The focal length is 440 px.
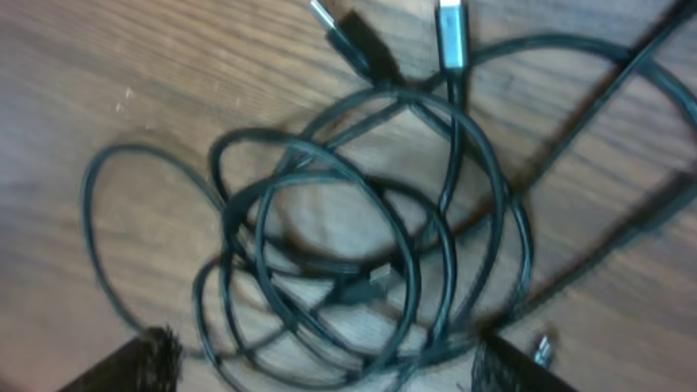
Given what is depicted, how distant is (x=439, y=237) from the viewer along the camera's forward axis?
183 millimetres

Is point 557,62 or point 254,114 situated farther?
point 254,114

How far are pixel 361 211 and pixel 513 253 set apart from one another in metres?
0.068

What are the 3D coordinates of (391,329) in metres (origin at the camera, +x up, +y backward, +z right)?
(-0.065, -0.215, 0.021)

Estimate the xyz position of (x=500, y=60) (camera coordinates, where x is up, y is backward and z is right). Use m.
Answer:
(0.051, -0.167, 0.057)

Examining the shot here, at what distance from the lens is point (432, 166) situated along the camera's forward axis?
0.611 ft

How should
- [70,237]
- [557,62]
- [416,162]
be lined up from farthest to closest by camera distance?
[70,237] > [416,162] > [557,62]

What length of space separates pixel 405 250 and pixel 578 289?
7.2 centimetres

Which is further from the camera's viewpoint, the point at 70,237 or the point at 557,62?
the point at 70,237

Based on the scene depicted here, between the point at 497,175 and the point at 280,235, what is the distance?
0.107 metres

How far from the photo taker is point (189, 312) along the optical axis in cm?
25.3

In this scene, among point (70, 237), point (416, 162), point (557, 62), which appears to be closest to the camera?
point (557, 62)

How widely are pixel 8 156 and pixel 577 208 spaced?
0.314 m

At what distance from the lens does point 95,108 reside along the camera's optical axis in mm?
231

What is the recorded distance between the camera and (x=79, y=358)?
29.8 centimetres

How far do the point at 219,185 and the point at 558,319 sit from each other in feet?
0.553

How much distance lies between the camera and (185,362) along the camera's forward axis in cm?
26.6

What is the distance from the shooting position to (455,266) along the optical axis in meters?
0.182

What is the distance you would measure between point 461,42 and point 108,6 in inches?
6.75

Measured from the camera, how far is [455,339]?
0.206m

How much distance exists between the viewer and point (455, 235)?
0.192m

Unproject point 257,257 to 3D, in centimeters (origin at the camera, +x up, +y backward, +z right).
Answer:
(-2.9, -20.6, -4.3)

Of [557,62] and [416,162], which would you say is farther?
[416,162]
